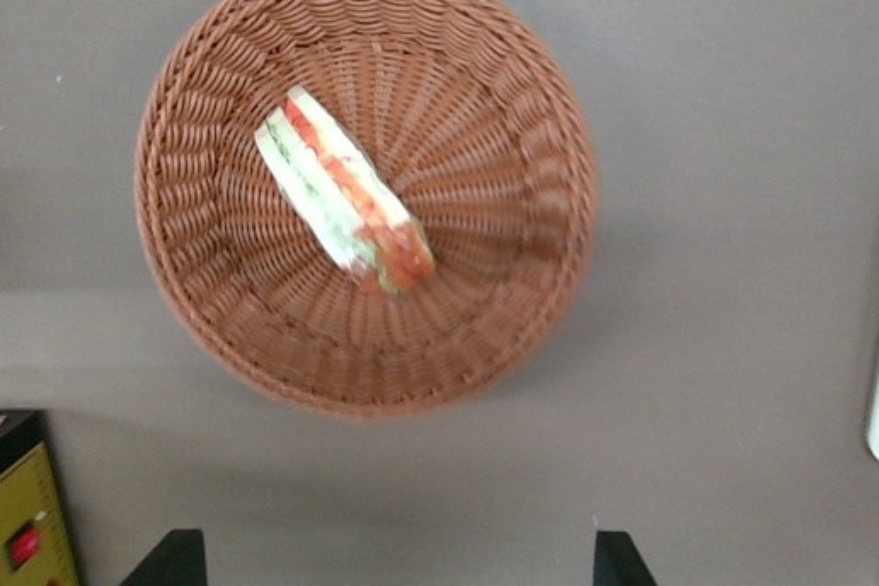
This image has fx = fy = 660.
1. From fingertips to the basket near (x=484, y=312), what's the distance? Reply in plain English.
Right now, the basket is 32.3 centimetres from the gripper tips.
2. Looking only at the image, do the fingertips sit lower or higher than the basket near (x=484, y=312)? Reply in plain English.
The fingertips are lower in the image.
